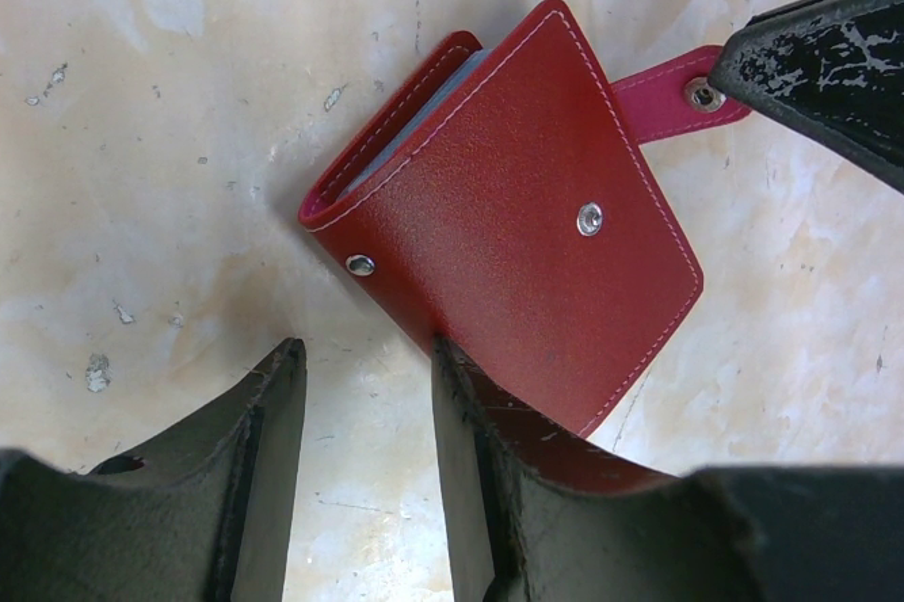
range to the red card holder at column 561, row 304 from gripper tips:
5.4cm
